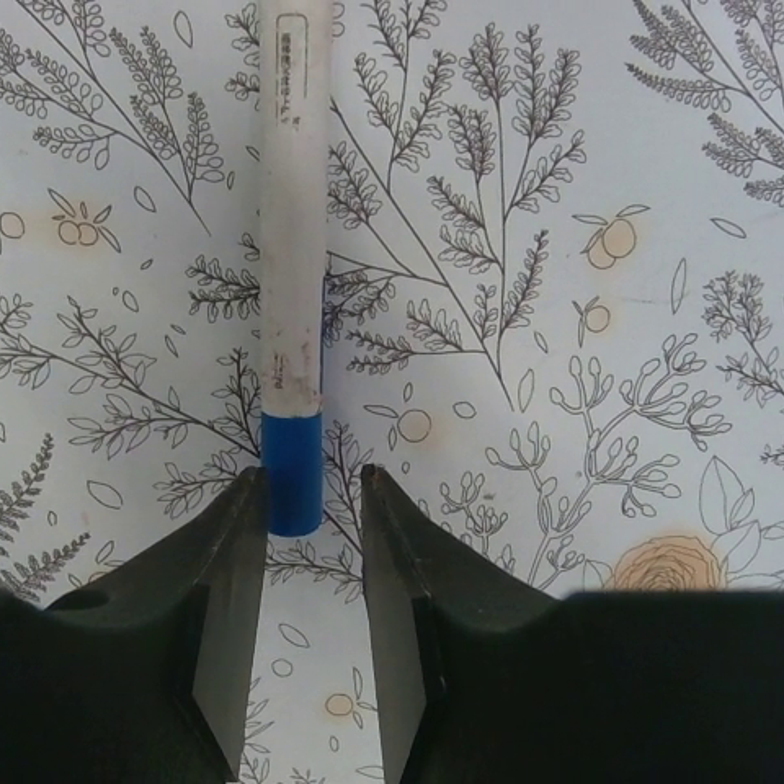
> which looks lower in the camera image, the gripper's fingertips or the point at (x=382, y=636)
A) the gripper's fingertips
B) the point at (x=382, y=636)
B
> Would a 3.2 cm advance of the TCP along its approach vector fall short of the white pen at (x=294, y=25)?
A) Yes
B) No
A
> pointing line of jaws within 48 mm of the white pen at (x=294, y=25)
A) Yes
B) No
B
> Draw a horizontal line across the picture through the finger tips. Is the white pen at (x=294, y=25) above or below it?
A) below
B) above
B
